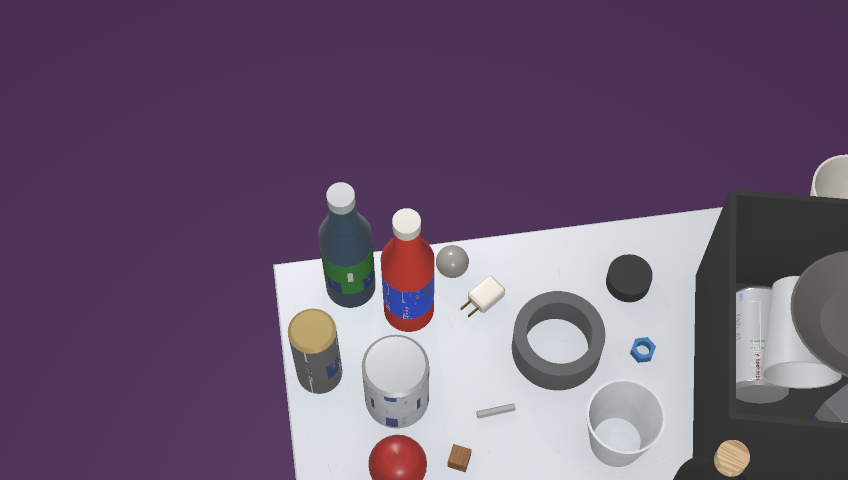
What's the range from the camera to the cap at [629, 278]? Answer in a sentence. I'd estimate 5.6 feet.
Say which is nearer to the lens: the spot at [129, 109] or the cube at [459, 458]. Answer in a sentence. The nearer one is the cube at [459, 458].
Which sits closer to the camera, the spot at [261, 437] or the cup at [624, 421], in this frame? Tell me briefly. The cup at [624, 421], by the look of it.
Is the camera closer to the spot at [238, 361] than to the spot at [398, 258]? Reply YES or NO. NO
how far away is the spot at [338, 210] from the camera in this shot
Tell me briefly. About 5.0 feet.
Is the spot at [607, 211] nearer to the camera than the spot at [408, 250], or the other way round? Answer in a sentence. It's the spot at [408, 250].
